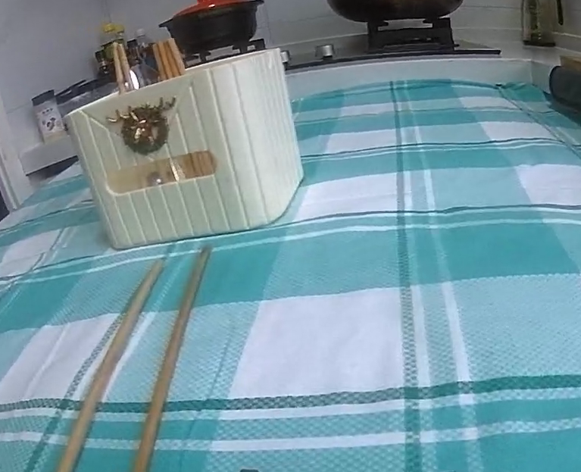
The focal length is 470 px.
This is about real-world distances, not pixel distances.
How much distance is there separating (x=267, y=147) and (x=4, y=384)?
0.788 feet

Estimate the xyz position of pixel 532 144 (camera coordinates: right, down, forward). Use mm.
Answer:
(242, -107, 431)

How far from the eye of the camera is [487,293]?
221 mm

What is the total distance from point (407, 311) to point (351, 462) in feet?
0.304

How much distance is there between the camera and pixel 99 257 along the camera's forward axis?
37.6 centimetres

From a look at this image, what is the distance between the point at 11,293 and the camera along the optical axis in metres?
0.369

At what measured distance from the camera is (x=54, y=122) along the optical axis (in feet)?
3.096

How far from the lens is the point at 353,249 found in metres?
0.290

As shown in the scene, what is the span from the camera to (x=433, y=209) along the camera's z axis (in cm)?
32.2

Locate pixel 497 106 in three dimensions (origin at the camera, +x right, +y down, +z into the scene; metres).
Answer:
(0.280, -0.198, 0.600)

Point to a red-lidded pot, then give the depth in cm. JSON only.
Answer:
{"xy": [211, 20], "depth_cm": 98.1}

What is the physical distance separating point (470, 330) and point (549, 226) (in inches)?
4.97

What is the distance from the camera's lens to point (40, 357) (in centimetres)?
26.1

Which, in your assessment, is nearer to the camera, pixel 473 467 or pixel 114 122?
pixel 473 467

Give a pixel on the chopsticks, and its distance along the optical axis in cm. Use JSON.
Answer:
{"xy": [159, 401], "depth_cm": 19.7}

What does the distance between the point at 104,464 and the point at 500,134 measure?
48.2 cm

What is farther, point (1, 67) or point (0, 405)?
point (1, 67)

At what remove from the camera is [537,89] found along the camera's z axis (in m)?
0.679

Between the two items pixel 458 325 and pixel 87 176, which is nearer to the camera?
pixel 458 325

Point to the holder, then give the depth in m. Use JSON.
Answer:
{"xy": [196, 168], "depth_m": 0.334}
